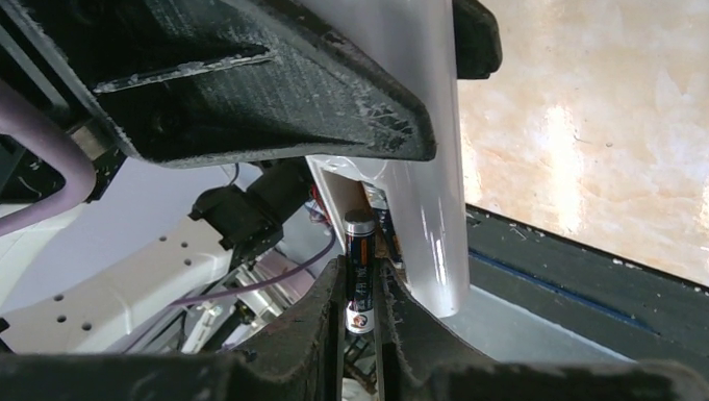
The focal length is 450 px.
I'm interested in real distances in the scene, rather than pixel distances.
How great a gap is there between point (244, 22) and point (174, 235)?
0.421 metres

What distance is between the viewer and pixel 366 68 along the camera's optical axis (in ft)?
0.255

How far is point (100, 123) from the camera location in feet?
0.380

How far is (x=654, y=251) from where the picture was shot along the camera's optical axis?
0.264 meters

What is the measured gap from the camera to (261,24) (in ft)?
0.262

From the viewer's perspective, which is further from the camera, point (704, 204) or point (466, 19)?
point (704, 204)

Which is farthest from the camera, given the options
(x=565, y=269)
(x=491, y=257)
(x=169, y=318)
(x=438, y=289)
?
(x=169, y=318)

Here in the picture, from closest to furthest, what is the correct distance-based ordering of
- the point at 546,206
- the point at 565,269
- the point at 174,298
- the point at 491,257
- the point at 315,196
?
the point at 546,206
the point at 565,269
the point at 491,257
the point at 174,298
the point at 315,196

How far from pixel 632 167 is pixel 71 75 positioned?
25.0cm

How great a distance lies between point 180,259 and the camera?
45.1 centimetres

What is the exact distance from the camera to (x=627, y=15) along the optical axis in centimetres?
18.3

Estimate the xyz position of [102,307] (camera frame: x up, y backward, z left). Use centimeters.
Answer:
(-9.1, -39.1, 21.5)

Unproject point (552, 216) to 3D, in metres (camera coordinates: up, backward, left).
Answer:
(-0.011, -0.307, -0.138)

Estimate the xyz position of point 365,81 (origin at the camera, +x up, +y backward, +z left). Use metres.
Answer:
(0.021, -0.078, -0.002)

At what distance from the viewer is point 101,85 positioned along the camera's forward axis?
0.340 ft

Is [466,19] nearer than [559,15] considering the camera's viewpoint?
Yes

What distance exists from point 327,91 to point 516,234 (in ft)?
0.983

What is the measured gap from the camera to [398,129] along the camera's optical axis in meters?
0.083

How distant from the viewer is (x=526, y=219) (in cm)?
32.9

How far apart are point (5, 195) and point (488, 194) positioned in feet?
0.958

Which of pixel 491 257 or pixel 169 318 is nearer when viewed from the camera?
pixel 491 257

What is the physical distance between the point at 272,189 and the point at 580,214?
0.353 meters

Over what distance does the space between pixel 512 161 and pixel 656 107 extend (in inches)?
4.02
